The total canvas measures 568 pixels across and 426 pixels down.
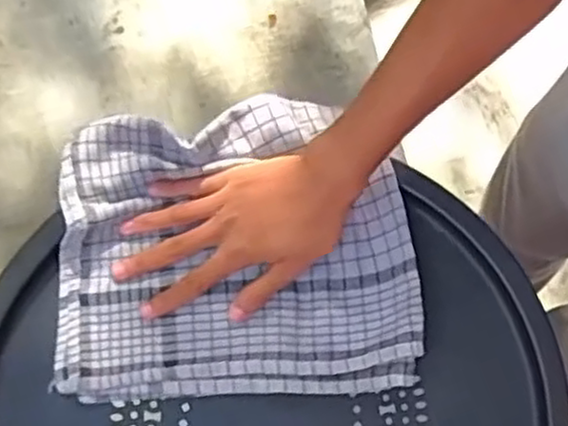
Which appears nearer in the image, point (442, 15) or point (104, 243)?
point (442, 15)

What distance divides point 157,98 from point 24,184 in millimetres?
233

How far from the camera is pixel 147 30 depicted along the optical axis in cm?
118.6

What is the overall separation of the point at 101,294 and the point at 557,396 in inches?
14.18

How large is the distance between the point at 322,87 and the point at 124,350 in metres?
0.699

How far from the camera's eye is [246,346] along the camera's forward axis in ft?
1.870

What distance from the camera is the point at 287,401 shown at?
1.846 feet

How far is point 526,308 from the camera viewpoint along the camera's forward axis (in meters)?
0.574

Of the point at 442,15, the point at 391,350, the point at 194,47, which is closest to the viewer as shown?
the point at 442,15

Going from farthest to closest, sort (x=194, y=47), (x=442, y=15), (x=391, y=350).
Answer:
(x=194, y=47) > (x=391, y=350) > (x=442, y=15)

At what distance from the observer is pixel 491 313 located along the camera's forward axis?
22.56 inches

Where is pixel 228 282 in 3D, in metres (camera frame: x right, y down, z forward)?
(-0.042, 0.055, 0.582)

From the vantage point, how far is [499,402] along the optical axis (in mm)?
555

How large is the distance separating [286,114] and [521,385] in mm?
279

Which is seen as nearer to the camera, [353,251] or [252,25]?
[353,251]

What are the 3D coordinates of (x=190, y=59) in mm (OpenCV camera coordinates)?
(-142, -237, 1175)

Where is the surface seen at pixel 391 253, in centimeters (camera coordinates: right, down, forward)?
(8.5, 3.2, 57.8)

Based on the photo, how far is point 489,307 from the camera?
0.574 meters

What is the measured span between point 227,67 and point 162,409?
0.715 metres

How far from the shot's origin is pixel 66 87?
1.178m

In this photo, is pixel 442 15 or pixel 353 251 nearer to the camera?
pixel 442 15

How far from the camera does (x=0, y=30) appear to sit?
3.925ft

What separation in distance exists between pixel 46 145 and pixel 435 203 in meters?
0.743
